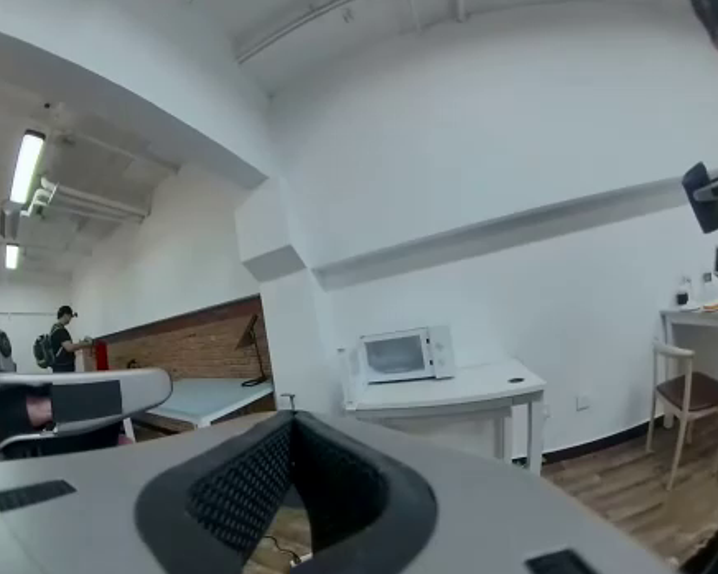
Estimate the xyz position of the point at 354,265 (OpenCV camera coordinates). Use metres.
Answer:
(-0.025, -0.143, 1.665)

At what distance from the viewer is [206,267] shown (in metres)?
1.886

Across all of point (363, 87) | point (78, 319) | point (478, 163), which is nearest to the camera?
point (478, 163)

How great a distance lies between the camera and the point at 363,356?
1249mm

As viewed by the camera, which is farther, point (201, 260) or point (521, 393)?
point (201, 260)

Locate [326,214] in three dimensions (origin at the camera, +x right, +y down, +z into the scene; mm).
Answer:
(-197, -470, 1563)

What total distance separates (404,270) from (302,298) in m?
0.665

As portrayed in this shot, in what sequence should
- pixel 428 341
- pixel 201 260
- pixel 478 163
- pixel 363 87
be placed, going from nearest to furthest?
pixel 428 341 < pixel 478 163 < pixel 363 87 < pixel 201 260

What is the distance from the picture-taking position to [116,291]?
2.391 meters

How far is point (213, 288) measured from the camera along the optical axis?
72.71 inches

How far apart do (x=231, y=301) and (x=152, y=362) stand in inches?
63.99

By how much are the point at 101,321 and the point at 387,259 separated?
13.827ft

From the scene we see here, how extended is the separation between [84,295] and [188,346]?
131.40 inches

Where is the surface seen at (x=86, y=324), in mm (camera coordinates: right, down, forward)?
(-4716, 705, 2724)

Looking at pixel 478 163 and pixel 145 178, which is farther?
pixel 145 178

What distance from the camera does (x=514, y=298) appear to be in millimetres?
1394

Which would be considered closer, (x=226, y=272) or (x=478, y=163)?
(x=478, y=163)

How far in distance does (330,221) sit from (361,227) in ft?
0.702

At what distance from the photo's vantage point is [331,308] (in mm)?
1685

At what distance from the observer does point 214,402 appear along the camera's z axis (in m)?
1.246

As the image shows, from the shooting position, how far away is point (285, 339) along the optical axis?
5.096 feet

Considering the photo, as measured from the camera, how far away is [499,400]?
893mm

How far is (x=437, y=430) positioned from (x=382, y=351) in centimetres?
63.6
